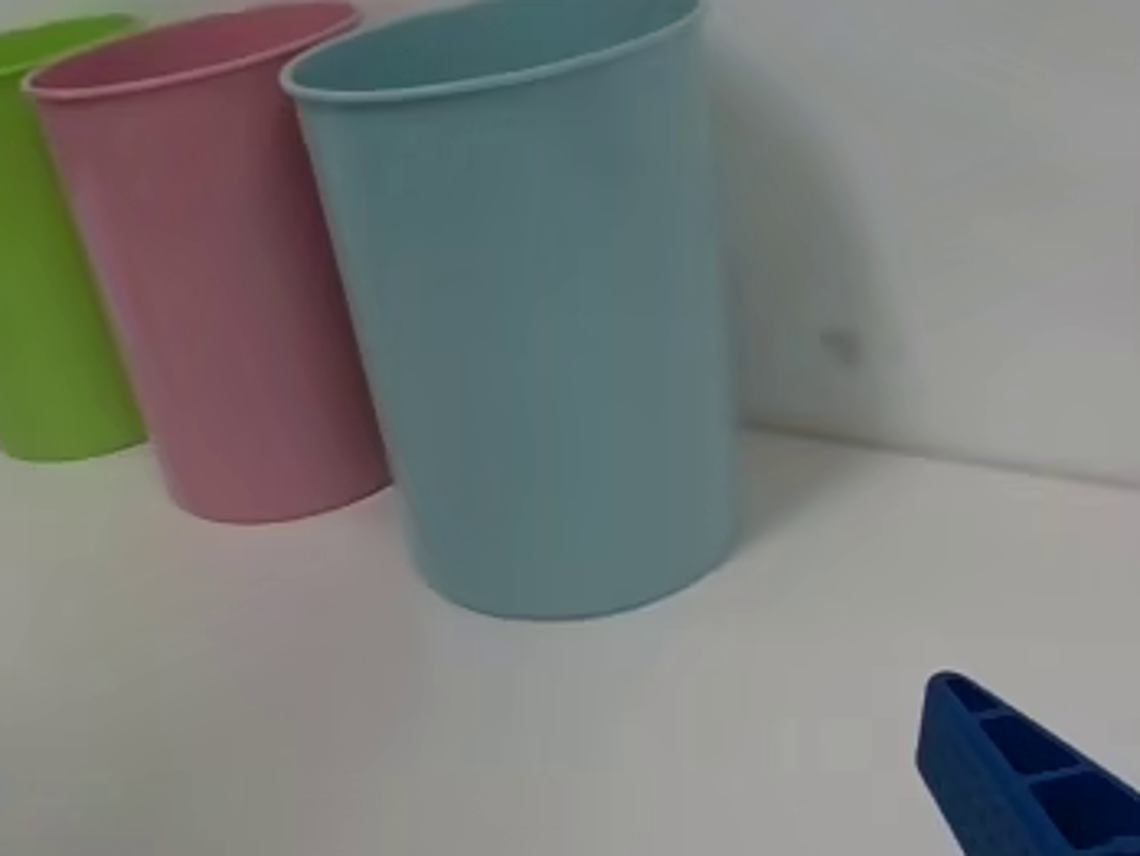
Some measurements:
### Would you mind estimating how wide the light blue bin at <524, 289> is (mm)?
146 millimetres.

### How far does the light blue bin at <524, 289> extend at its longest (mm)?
273 millimetres.

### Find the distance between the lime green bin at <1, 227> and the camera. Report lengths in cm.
68.4 centimetres.

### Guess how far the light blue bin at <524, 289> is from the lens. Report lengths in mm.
454 millimetres.

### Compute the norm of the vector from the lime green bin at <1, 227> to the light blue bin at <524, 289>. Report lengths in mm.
353 millimetres.

